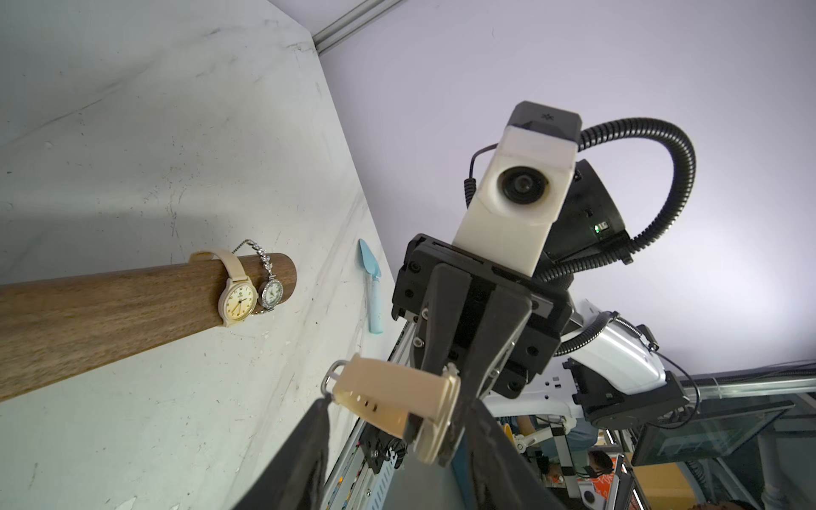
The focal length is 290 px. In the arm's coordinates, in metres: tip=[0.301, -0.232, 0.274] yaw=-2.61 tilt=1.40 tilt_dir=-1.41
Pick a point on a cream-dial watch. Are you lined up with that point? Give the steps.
Cream-dial watch: pixel (236, 304)
Going straight down, the gripper lands at: (40, 457)
Gap right in the picture ≈ 0.032 m
Gap up in the picture ≈ 0.097 m
Picture right, in the arm's axes = (cos(yaw), sin(yaw)) = (cos(-2.61), sin(-2.61)) = (-0.862, -0.507)
Picture up, in the arm's axes = (-sin(yaw), cos(yaw)) = (0.507, -0.862)
Move = gap right × picture right + gap up × picture up = 0.032 × (-0.862, -0.507) + 0.097 × (0.507, -0.862) = (0.022, -0.100) m
New position = tip + move = (0.301, -0.232) + (0.022, -0.100) = (0.323, -0.332) m
Length of the move = √(0.022² + (-0.100)²) = 0.102 m
Lined up (within 0.02 m)? 0.102 ≥ 0.02, so no
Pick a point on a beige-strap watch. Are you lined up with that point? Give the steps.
Beige-strap watch: pixel (393, 392)
Going straight down, the gripper lands at: (40, 457)
Gap right in the picture ≈ 0.003 m
Gap up in the picture ≈ 0.007 m
Picture right, in the arm's axes = (cos(yaw), sin(yaw)) = (cos(-2.61), sin(-2.61)) = (-0.862, -0.507)
Picture up, in the arm's axes = (-sin(yaw), cos(yaw)) = (0.507, -0.862)
Move = gap right × picture right + gap up × picture up = 0.003 × (-0.862, -0.507) + 0.007 × (0.507, -0.862) = (0.001, -0.008) m
New position = tip + move = (0.301, -0.232) + (0.001, -0.008) = (0.302, -0.240) m
Length of the move = √(0.001² + (-0.008)²) = 0.008 m
Lined up (within 0.02 m)? 0.008 < 0.02, so yes
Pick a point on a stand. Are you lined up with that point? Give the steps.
Stand: pixel (110, 309)
Going straight down, the gripper lands at: (40, 457)
Gap right in the picture ≈ -0.037 m, ignoring height (the point only appears right of the landing spot because of the viewpoint)
Gap up in the picture ≈ 0.060 m
Picture right, in the arm's axes = (cos(yaw), sin(yaw)) = (cos(-2.61), sin(-2.61)) = (-0.862, -0.507)
Picture up, in the arm's axes = (-sin(yaw), cos(yaw)) = (0.507, -0.862)
Move = gap right × picture right + gap up × picture up = -0.037 × (-0.862, -0.507) + 0.060 × (0.507, -0.862) = (0.062, -0.033) m
New position = tip + move = (0.301, -0.232) + (0.062, -0.033) = (0.363, -0.265) m
Length of the move = √(0.062² + (-0.033)²) = 0.070 m
Lined up (within 0.02 m)? 0.070 ≥ 0.02, so no
